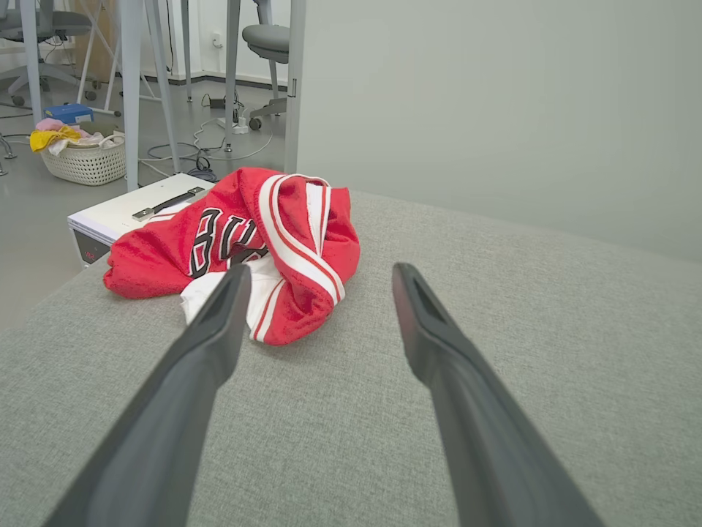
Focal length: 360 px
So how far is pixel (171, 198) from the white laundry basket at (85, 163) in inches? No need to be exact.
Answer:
23
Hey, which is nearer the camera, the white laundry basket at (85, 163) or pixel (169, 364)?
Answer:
pixel (169, 364)
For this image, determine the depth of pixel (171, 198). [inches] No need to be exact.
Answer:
32
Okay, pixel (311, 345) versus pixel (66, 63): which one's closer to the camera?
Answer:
pixel (311, 345)
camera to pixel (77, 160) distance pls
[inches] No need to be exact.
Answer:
43
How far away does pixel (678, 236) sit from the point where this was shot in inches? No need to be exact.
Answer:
27
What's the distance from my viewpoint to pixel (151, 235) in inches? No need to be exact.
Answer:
11
